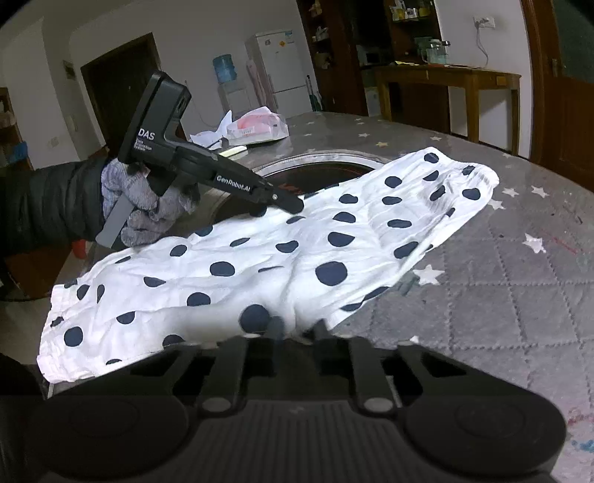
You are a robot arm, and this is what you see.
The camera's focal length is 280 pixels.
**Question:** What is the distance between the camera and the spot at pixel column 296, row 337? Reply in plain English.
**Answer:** The photo places the spot at pixel column 296, row 337 at a depth of 15.8 cm.

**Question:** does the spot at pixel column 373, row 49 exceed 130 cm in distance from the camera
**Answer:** yes

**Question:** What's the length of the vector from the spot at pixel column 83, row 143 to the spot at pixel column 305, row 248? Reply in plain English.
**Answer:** A string stretched from the spot at pixel column 83, row 143 to the spot at pixel column 305, row 248 would measure 297.7 cm.

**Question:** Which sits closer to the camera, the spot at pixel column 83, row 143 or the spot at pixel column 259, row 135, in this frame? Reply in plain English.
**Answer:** Of the spot at pixel column 83, row 143 and the spot at pixel column 259, row 135, nearest the camera position is the spot at pixel column 259, row 135.

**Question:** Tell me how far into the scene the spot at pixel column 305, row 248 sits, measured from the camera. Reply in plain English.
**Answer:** Along the camera's viewing axis, the spot at pixel column 305, row 248 is 22.5 cm out.

